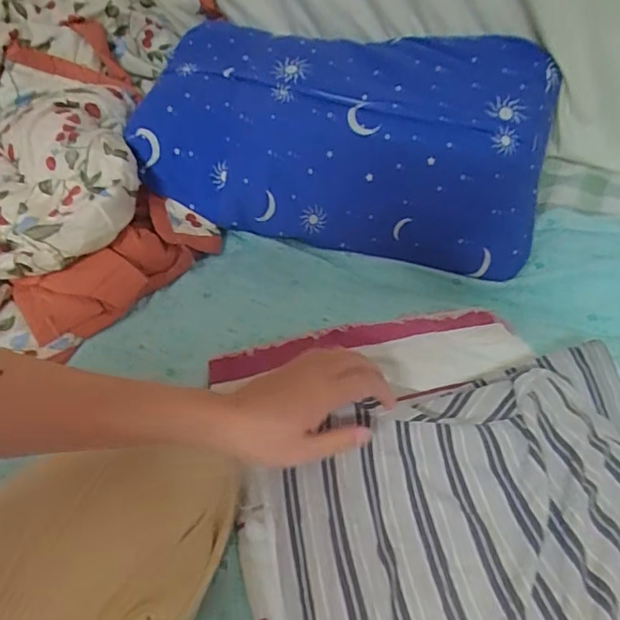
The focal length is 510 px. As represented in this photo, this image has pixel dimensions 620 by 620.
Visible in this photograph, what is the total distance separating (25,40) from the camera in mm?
812

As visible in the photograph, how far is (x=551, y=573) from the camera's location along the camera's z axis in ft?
1.26

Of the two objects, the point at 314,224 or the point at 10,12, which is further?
the point at 10,12

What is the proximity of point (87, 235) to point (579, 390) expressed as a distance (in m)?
0.56

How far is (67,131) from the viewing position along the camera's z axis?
0.68m

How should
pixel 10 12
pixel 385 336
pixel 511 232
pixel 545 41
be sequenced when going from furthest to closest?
pixel 10 12, pixel 545 41, pixel 511 232, pixel 385 336

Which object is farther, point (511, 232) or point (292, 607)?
point (511, 232)

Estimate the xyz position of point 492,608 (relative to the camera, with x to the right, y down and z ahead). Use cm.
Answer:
(13.1, 21.5, 37.1)

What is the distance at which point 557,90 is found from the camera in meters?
0.73

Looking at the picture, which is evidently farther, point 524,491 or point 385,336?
point 385,336

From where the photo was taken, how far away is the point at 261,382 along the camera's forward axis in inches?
16.53

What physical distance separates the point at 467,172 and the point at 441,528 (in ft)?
1.46

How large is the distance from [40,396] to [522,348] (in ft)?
1.63

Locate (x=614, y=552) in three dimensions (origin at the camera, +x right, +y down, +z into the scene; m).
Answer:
(0.235, 0.187, 0.397)

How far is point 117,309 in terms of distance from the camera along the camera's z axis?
63.2 centimetres

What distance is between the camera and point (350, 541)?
1.277ft

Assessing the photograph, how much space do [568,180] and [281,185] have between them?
457mm

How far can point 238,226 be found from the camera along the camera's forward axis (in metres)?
0.75

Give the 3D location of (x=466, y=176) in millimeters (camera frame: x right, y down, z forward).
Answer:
(203, -172, 666)

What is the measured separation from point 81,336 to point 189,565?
13.44 inches

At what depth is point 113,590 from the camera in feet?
1.24

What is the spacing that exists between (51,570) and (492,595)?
1.050ft

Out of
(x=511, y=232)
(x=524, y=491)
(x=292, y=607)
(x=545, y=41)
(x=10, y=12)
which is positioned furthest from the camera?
(x=10, y=12)
